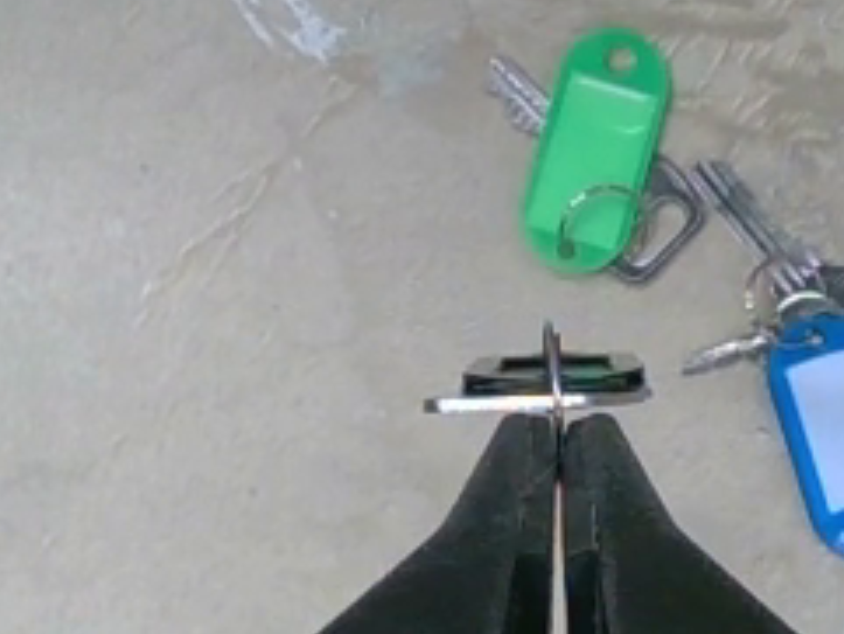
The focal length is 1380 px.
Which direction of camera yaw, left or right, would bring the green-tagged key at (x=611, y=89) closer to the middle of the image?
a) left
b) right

b)

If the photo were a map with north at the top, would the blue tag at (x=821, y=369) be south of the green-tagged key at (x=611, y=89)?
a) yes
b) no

a)

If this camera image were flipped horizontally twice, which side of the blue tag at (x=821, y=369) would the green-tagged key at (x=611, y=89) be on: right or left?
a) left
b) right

a)

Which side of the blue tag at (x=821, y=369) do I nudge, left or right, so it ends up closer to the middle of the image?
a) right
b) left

a)

